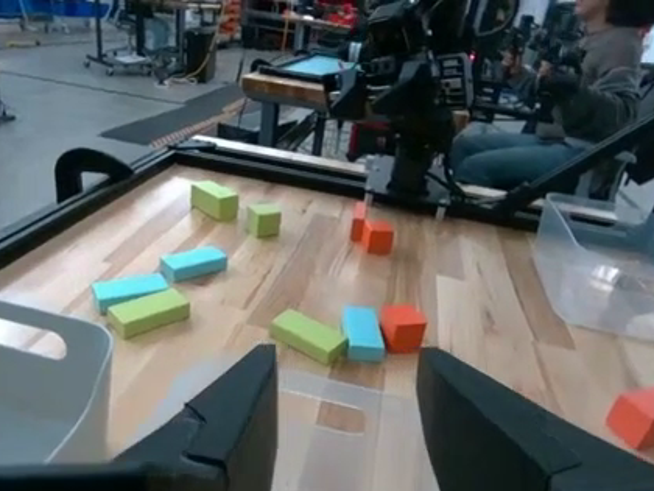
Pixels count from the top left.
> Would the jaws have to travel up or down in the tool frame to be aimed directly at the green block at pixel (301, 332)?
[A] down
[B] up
A
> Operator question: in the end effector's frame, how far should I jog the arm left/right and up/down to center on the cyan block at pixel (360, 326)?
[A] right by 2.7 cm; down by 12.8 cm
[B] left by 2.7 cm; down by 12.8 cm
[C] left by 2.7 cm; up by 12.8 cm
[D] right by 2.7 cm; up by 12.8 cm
A
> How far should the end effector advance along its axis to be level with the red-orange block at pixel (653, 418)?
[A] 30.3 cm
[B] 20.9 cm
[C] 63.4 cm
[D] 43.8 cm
B
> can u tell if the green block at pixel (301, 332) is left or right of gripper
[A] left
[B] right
A
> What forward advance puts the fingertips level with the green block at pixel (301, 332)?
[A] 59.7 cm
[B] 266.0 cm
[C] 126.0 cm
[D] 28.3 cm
D
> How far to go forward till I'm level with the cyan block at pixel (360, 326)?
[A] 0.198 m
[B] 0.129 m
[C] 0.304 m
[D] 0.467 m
C
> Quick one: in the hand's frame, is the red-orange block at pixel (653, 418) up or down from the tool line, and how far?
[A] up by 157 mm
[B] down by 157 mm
B
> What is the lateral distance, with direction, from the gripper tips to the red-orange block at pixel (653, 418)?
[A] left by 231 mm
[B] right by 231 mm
B
